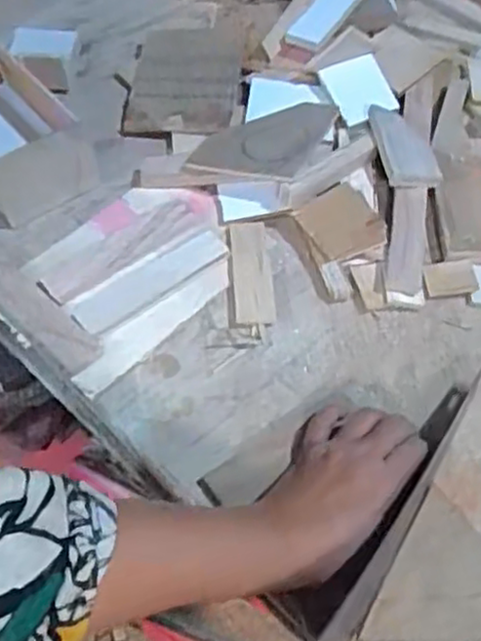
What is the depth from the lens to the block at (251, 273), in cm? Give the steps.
Edge pixels: (247, 222), (253, 326)
Physical size parallel to the image plane ≈ 8.7 cm
Apparent size = √((253 − 247)² + (326 − 222)²) = 104 px
Focal length ≈ 690 px
Distance from the camera = focal length × physical size / apparent size = 690 × 8.7 / 104 = 57.7 cm
